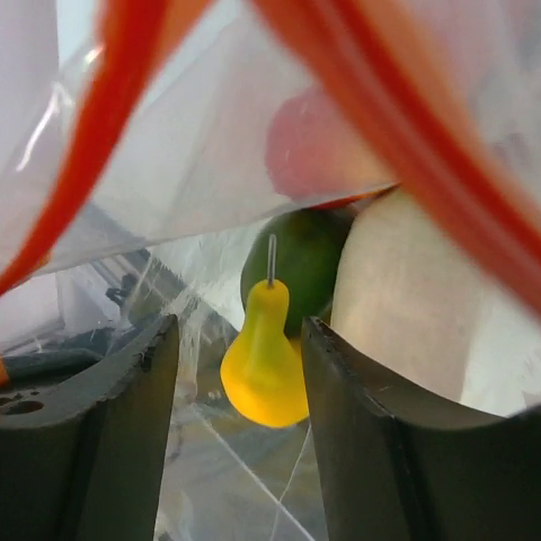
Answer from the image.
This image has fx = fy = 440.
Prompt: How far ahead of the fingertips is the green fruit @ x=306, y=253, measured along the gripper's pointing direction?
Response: 6.7 centimeters

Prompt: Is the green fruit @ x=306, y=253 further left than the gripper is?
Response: no

